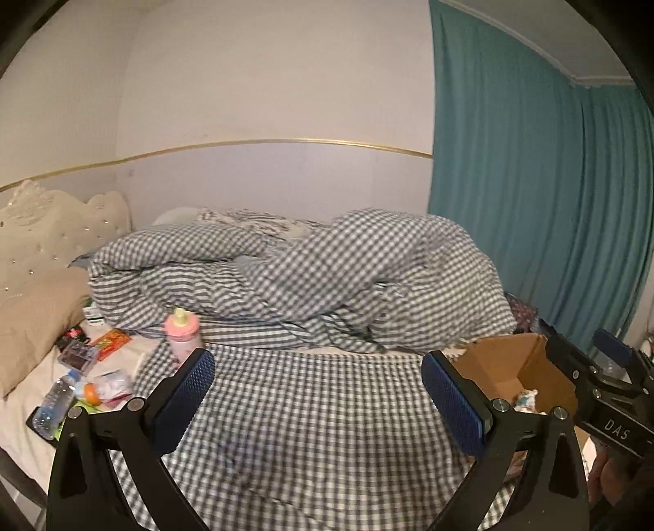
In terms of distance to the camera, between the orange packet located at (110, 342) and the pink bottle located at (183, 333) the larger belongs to the orange packet.
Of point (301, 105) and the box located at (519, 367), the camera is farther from point (301, 105).
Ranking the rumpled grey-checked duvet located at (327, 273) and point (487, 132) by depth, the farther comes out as point (487, 132).
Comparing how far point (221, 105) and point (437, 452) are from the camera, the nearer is point (437, 452).
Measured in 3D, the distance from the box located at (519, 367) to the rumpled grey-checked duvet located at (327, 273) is 0.565 metres.
